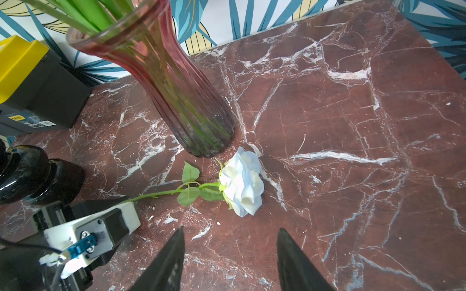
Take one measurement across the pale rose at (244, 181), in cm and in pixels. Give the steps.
Real size ≈ 5.0 cm
Edges: (222, 185), (260, 179)
Size in pixels = √((260 − 222)² + (185 − 179)²) = 38 px
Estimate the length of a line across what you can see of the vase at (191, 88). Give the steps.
Real size ≈ 19.0 cm
Edges: (117, 21), (233, 126)
Size in pixels = √((233 − 117)² + (126 − 21)²) = 156 px
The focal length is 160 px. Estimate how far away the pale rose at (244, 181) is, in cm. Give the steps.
Depth = focal length × real size / size in pixels = 160 × 5.0 / 38 = 21.1 cm
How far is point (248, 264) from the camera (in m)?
0.21
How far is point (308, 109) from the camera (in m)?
0.29
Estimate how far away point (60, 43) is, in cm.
46.5
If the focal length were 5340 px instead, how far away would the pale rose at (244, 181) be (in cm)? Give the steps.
Depth = focal length × real size / size in pixels = 5340 × 5.0 / 38 = 702.6 cm
